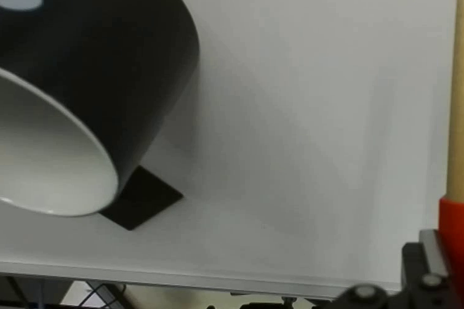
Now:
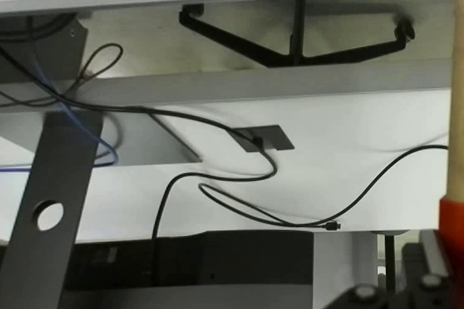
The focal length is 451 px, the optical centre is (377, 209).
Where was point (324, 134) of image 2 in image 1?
out of view
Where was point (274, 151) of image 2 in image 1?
out of view
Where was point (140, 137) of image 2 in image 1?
out of view
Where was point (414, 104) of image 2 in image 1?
out of view
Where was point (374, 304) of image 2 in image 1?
on the gripper
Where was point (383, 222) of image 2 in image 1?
out of view
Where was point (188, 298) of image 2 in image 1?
out of view
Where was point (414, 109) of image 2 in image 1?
out of view
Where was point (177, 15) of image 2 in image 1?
hidden
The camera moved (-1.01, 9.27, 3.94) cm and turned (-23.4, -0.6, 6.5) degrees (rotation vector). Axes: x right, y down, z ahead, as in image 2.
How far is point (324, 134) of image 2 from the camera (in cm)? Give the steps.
In image 1: out of view, so can't triangulate
Depth ≈ 60.5 cm
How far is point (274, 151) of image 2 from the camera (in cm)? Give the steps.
In image 1: out of view, so can't triangulate
Depth ≈ 65.6 cm
